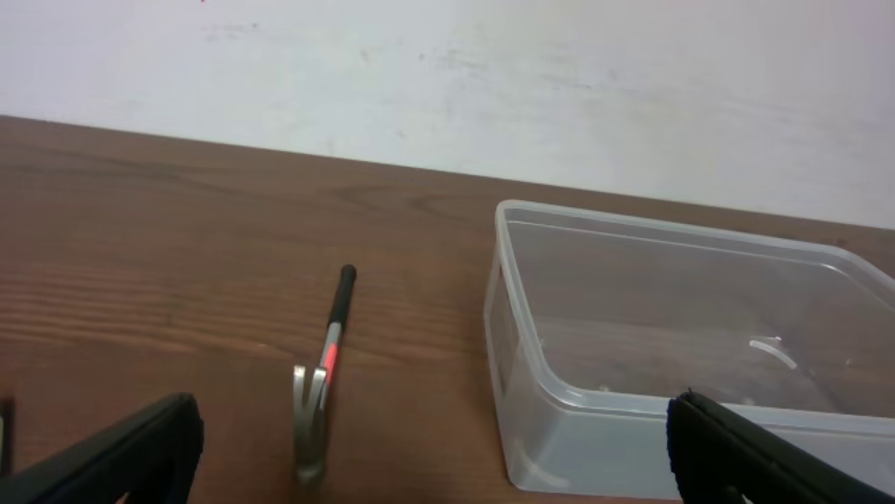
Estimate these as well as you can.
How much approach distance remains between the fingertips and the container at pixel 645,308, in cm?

Approx. 27.0 centimeters.

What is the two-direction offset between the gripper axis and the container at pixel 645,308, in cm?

Right 17.3 centimeters / down 15.0 centimeters.

